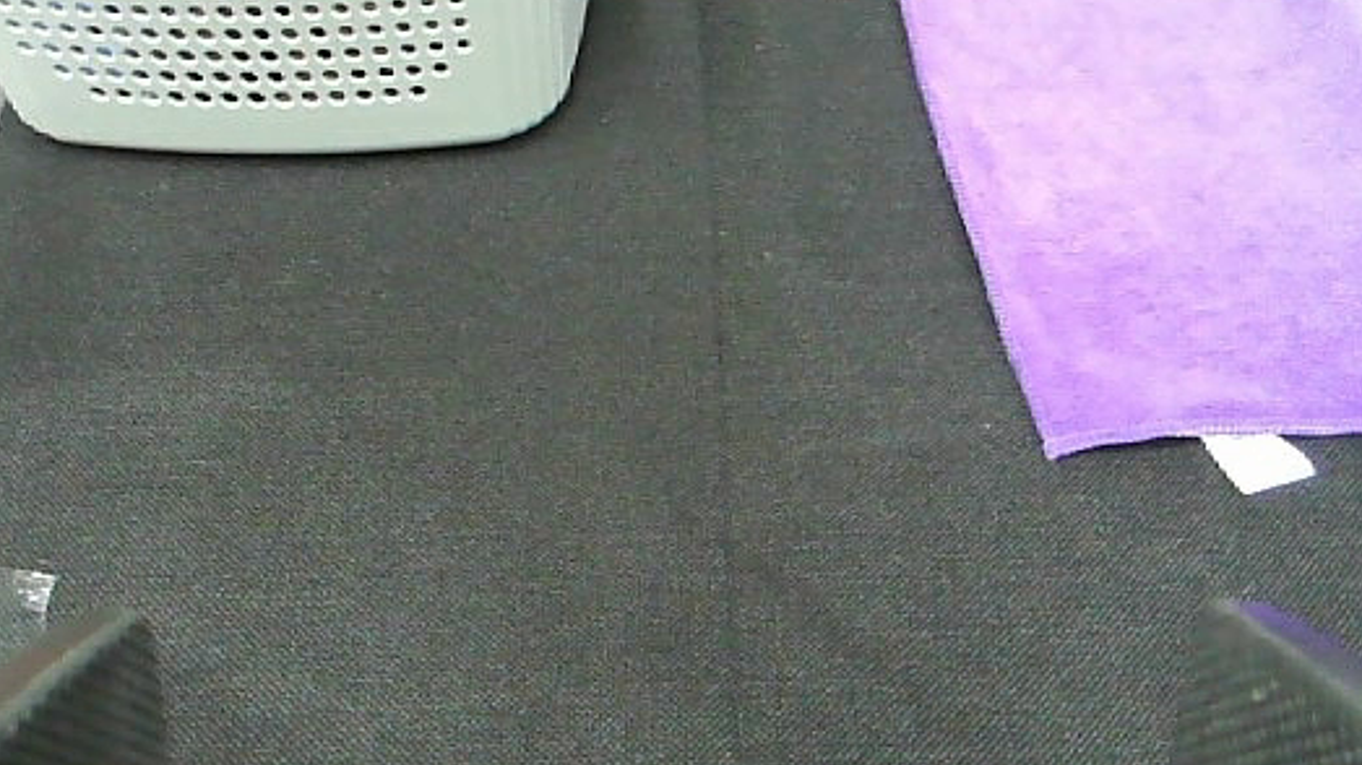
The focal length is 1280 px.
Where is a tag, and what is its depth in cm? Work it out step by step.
Pixel: (1264, 464)
Edges: (1217, 464), (1311, 464)
Span in the image = 1311 - 1217 = 94 px
Actual span: about 2.7 cm
Depth = focal length * actual span / span in the image = 1280 * 2.7 / 94 = 36.8 cm
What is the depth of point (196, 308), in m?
0.413
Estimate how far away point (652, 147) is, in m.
0.460
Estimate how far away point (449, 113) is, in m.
0.442
